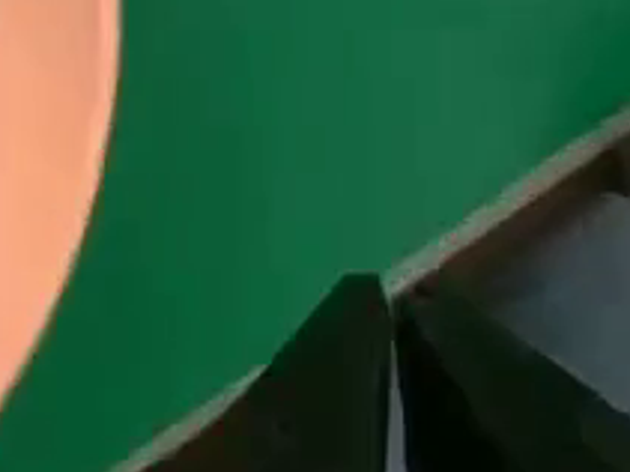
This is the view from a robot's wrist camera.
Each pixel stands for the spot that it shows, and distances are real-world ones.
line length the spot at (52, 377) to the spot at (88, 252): 3.0 centimeters.
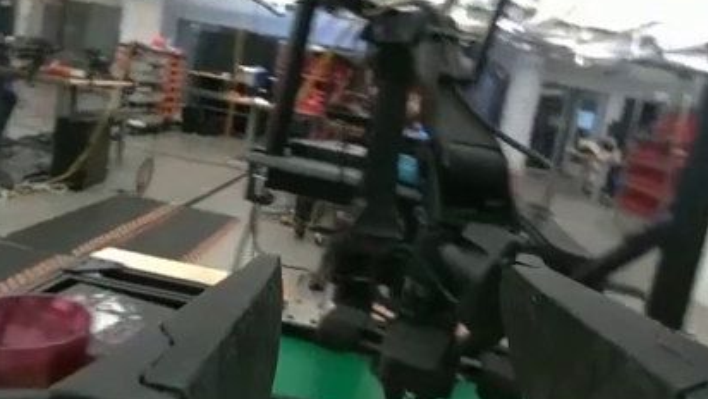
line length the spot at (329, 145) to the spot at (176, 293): 60.9 centimeters.
